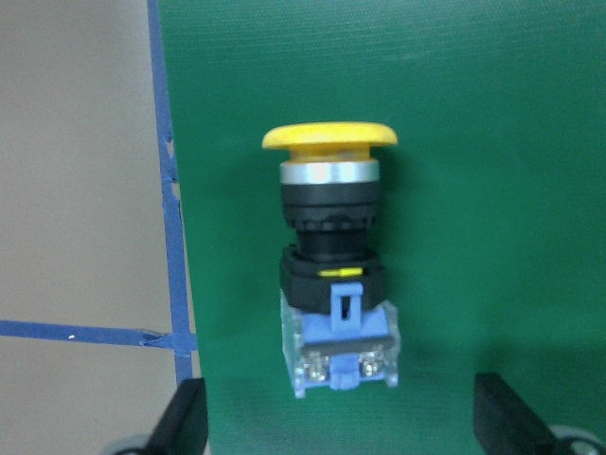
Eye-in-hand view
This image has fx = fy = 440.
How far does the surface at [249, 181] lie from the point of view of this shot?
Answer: 152 mm
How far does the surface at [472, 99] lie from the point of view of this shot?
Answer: 140 mm
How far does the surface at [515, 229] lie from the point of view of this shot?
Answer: 140 mm
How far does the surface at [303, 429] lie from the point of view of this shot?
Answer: 165 mm
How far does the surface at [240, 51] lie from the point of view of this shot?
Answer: 149 mm
